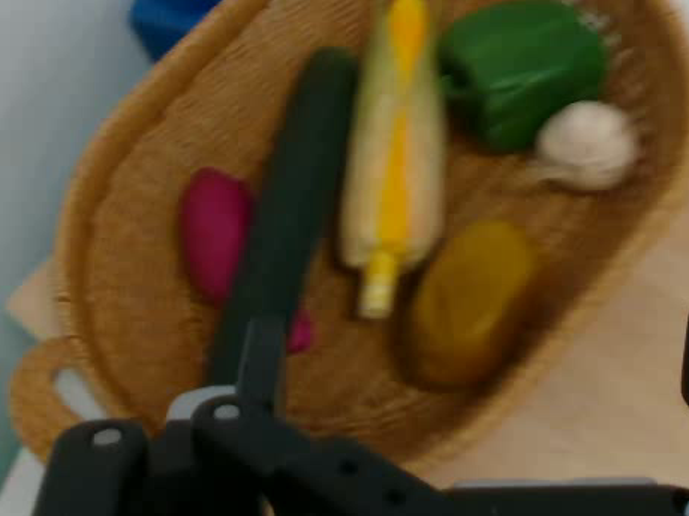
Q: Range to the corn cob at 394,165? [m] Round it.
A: 0.48 metres
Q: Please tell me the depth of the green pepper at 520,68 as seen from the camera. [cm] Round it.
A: 48 centimetres
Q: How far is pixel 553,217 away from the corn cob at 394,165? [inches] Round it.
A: 4 inches
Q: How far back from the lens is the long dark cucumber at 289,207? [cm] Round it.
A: 46 centimetres
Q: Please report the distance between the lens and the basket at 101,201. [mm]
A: 495 millimetres
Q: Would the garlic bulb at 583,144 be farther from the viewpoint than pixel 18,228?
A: No
